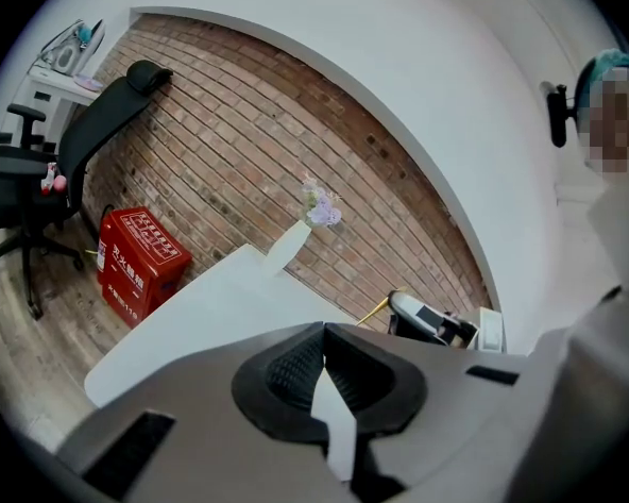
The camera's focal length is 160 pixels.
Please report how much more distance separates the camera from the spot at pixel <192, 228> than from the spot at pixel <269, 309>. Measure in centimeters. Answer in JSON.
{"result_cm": 19}
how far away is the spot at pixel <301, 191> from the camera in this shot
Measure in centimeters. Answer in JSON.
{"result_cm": 59}
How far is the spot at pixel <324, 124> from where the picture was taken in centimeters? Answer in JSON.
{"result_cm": 52}
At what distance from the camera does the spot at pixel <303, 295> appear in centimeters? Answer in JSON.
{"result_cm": 61}
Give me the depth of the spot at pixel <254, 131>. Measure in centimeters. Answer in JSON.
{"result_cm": 51}
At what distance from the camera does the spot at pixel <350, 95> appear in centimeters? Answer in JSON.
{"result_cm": 48}
